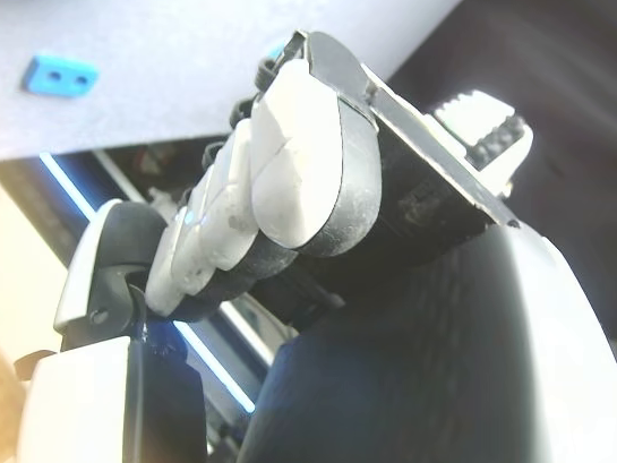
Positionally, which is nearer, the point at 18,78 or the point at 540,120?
the point at 18,78

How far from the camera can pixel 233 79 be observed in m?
0.459

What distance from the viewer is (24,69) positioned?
0.274 meters

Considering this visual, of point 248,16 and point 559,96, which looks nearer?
point 248,16

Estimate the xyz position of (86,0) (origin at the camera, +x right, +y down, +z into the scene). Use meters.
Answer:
(-0.145, -0.152, 0.262)

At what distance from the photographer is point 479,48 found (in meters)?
0.834

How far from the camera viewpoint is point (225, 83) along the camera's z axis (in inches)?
17.87

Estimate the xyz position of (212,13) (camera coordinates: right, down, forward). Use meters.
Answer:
(-0.085, -0.196, 0.348)

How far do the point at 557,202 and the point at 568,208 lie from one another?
0.033 m

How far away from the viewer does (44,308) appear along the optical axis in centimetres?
51.4

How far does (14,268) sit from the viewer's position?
52.3 cm

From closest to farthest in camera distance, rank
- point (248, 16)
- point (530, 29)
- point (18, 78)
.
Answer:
point (18, 78), point (248, 16), point (530, 29)

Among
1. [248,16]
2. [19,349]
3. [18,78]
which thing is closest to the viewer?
[18,78]

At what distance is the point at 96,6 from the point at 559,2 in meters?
0.867

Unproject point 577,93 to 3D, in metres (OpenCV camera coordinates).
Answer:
(0.599, -0.310, 0.766)

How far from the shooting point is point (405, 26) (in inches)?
27.67

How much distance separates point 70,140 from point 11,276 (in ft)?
0.893

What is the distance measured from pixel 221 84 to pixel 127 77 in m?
0.127

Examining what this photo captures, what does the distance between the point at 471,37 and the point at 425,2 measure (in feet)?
0.757

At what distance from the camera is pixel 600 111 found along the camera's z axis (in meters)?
0.758

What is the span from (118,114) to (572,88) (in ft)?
2.903

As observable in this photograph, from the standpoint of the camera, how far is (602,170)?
80.4 centimetres

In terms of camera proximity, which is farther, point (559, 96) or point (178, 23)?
point (559, 96)
